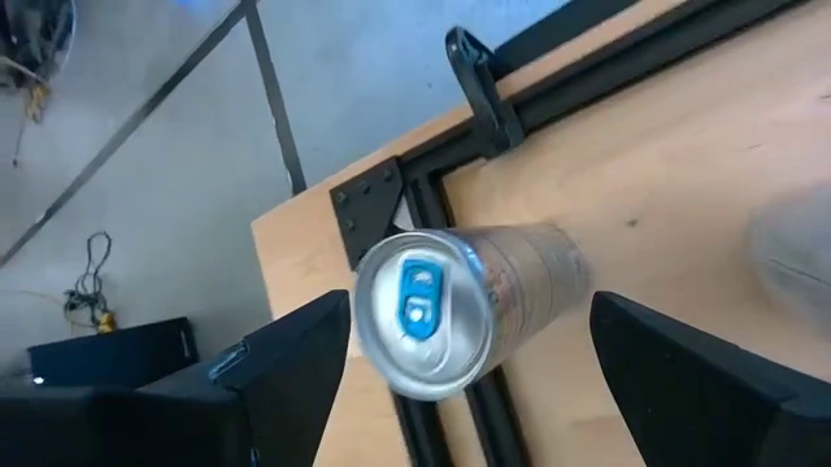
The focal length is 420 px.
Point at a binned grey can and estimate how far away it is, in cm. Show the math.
Location: (462, 289)
Edge pixels: (422, 229), (508, 354)
Size in pixels = √((508 − 422)² + (354 − 229)²) = 152 px
Real size ≈ 4.8 cm
Depth = focal length × real size ÷ size in pixels = 420 × 4.8 ÷ 152 = 13.3 cm
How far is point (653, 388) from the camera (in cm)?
7.9
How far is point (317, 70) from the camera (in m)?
1.47
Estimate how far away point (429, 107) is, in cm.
123.7
